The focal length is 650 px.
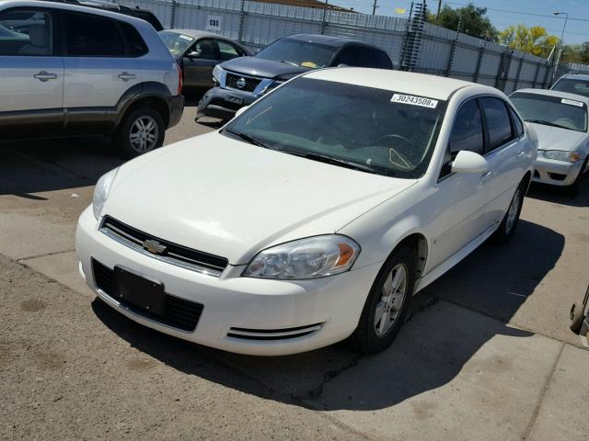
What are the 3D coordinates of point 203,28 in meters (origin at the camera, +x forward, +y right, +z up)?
(21.98, -3.06, 6.47)

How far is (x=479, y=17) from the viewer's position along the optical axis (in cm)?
7981

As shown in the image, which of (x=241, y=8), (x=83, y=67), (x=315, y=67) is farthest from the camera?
(x=241, y=8)

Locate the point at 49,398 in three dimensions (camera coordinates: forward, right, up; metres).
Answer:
(3.14, -1.18, -0.86)

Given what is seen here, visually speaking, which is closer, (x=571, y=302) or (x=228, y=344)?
(x=228, y=344)

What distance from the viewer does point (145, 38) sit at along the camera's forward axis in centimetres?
798

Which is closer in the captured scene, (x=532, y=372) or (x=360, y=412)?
(x=360, y=412)

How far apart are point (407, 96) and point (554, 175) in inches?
231

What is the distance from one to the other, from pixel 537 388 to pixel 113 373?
2.51m

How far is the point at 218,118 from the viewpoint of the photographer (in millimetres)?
11453

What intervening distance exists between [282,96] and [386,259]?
6.51 feet

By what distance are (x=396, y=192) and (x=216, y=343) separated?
1438mm

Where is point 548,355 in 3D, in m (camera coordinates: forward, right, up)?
(4.47, 1.74, -0.92)

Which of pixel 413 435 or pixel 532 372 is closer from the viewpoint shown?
pixel 413 435

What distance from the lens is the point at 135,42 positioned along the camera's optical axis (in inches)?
309

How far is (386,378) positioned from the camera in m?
3.80

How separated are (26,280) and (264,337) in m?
1.89

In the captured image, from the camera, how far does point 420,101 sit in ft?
15.6

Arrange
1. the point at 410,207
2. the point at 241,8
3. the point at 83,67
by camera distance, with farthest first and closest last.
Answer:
the point at 241,8, the point at 83,67, the point at 410,207

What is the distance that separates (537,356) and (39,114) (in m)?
5.40

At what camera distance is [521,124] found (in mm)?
6676

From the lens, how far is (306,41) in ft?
39.4

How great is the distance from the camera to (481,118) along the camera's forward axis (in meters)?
5.38
